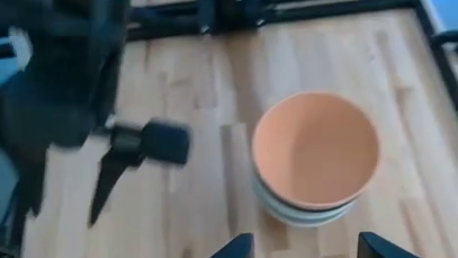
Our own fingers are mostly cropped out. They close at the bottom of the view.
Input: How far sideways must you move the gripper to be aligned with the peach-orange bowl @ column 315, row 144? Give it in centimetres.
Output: right 4 centimetres
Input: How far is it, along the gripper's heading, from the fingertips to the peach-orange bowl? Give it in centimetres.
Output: 37 centimetres
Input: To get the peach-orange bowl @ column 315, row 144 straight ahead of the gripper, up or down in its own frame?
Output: down
